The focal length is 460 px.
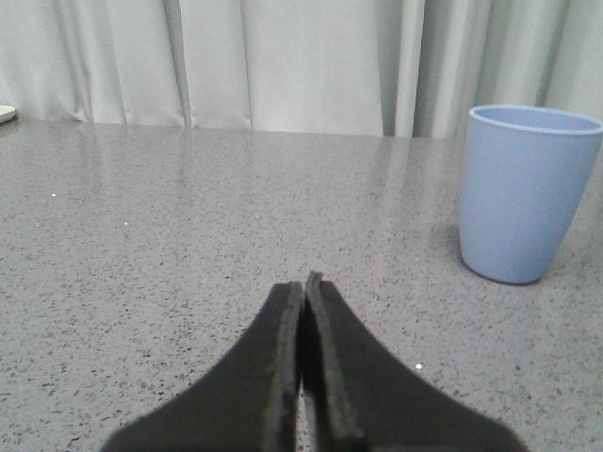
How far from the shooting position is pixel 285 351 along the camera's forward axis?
0.083 meters

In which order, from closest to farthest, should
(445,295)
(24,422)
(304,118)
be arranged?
(24,422)
(445,295)
(304,118)

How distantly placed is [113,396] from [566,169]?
0.264 metres

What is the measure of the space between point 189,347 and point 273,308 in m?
0.152

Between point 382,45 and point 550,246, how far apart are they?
42.9 cm

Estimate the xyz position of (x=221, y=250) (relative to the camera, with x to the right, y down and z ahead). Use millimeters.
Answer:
(-59, 33, 337)

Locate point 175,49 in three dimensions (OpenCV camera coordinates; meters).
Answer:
(-0.173, -0.213, 0.634)

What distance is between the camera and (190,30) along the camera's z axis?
61.8 centimetres

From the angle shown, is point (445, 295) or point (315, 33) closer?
point (445, 295)

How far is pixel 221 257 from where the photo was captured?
1.068ft

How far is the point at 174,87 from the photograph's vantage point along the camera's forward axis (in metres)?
0.656

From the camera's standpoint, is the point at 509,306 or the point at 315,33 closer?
the point at 509,306

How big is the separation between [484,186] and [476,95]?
1.510 feet

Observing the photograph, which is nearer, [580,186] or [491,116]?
[580,186]

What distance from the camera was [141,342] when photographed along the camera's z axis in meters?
0.240

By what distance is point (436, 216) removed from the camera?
41.3cm

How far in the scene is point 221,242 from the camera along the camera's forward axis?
0.348m

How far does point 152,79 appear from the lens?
653 millimetres

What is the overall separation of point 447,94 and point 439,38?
3.15 inches

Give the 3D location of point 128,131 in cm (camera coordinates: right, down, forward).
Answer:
(-24.1, -10.3, 64.5)

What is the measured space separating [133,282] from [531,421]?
23.0 centimetres

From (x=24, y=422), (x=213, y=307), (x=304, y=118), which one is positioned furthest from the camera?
(x=304, y=118)

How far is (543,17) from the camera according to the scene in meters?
0.628
